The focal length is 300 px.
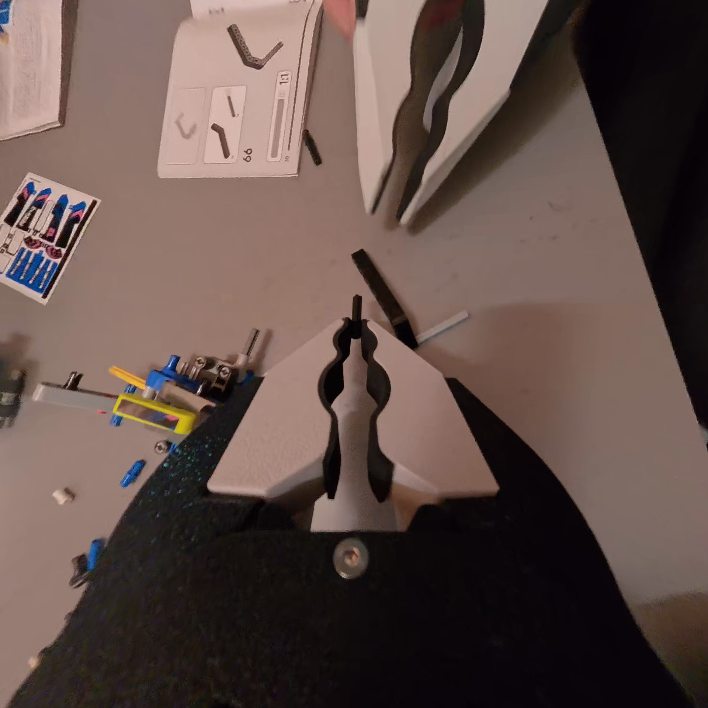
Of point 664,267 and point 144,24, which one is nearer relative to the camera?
point 664,267

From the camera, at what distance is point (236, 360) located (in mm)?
166

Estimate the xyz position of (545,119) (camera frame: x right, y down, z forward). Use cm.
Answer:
(11.0, -13.6, 17.2)

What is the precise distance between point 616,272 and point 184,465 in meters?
0.206

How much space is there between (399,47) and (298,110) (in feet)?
0.377

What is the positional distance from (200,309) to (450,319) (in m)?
0.154

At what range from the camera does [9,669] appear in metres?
0.175

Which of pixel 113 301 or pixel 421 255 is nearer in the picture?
pixel 421 255

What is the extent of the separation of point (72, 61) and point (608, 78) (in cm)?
39.6

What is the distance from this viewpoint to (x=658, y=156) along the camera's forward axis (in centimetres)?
16.2

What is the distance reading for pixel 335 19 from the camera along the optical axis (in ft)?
0.508

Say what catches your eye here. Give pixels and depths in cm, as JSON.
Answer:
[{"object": "pale thin stick", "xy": [442, 328], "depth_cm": 16.0}, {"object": "small black pin", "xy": [357, 306], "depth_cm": 15.1}, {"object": "long black beam", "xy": [377, 292], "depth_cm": 16.3}, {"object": "sticker sheet", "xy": [42, 237], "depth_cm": 22.1}, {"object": "open instruction booklet", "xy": [237, 96], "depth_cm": 20.6}]

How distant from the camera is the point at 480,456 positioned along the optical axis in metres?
0.072

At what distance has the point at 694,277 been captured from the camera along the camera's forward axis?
157 mm

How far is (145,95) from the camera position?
22.5 cm

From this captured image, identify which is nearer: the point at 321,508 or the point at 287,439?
the point at 287,439

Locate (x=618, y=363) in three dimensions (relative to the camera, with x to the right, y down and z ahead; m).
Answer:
(0.131, 0.005, 0.147)

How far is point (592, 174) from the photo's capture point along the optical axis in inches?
6.41
